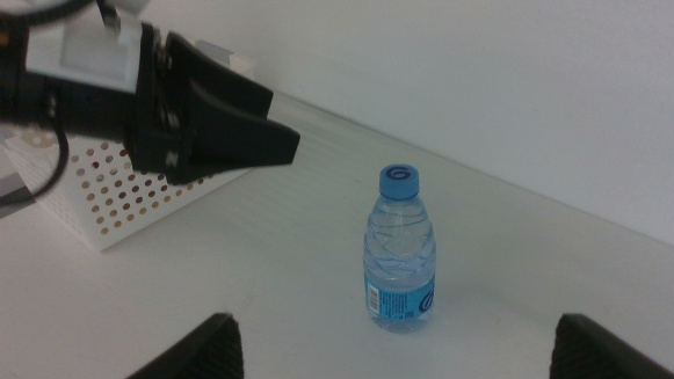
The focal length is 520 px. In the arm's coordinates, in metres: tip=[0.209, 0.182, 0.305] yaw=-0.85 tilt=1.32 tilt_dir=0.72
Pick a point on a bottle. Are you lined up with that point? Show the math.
Bottle: at (401, 249)
Going straight down, the gripper lands: below the image
Gap right in the image ~ 0.015 m
Gap up in the image ~ 0.261 m
Image right, in the arm's axes = (cos(yaw), sin(yaw)) = (cos(-0.85), sin(-0.85)) = (0.660, -0.751)
Image up, in the arm's axes = (-sin(yaw), cos(yaw)) = (0.751, 0.660)
Move = gap right * image right + gap up * image up = 0.015 * (0.660, -0.751) + 0.261 * (0.751, 0.660) = (0.206, 0.161) m
Target = tip + move = (0.209, 0.182) + (0.206, 0.161) = (0.415, 0.343) m
Distance to move = sqrt(0.206**2 + 0.161**2) = 0.261 m
Lined up (within 0.02 m)? 0.261 >= 0.02, so no
